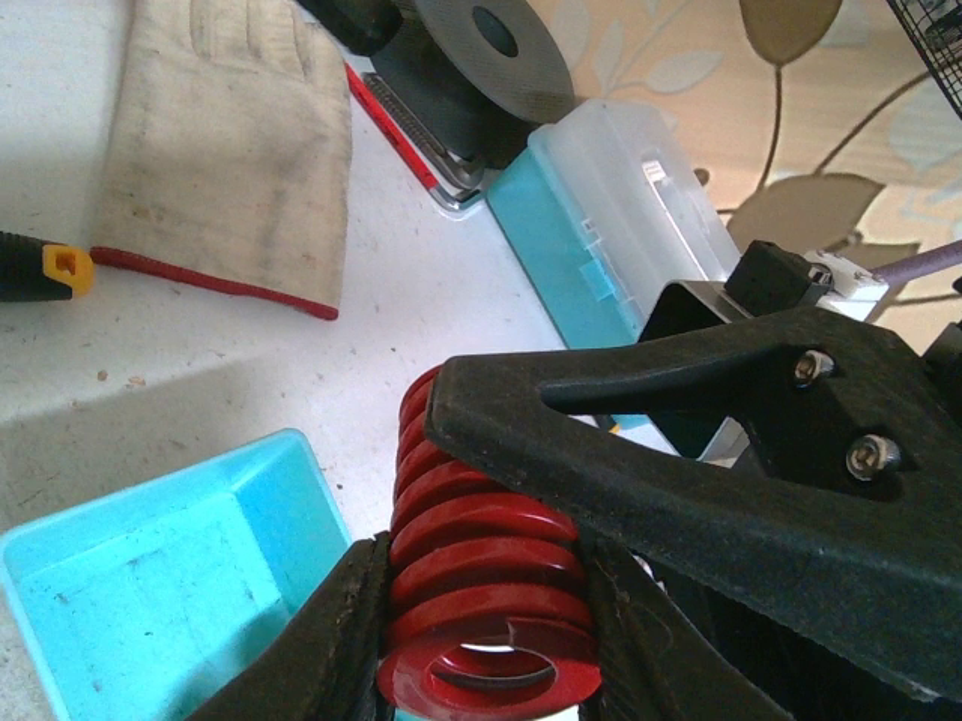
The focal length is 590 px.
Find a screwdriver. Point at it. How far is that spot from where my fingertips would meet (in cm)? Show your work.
Where the fingertips would meet: at (494, 573), depth ≈ 9.5 cm
Screwdriver: at (38, 269), depth ≈ 24.3 cm
Forward = object depth - fingertip depth = 24.3 - 9.5 = 14.8 cm
Right of the fingertips ≈ -19.1 cm
Down from the fingertips ≈ -7.5 cm
Distance = √(forward² + right² + down²) = √(14.8² + (-19.1)² + (-7.5)²) = 25.3 cm
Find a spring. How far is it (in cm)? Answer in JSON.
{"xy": [489, 642], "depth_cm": 7.4}
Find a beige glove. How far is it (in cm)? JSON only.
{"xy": [226, 187], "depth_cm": 33.1}
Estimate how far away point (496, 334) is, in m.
0.458
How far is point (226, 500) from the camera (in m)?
0.280
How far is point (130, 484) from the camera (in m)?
0.259
